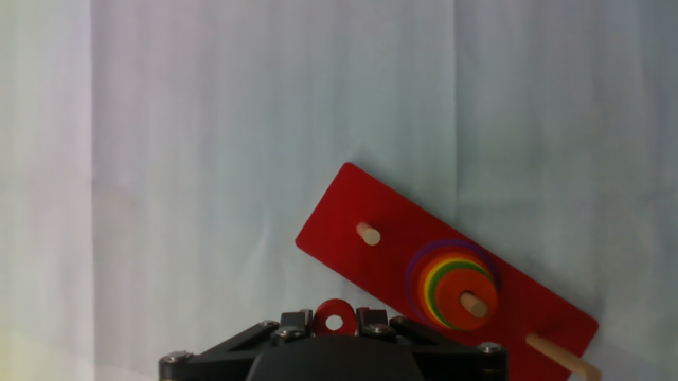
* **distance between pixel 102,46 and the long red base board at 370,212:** 188 mm
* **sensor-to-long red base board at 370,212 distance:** 280 mm
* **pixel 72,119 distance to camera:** 285 mm
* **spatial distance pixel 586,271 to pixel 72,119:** 322 mm
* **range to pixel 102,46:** 287 mm
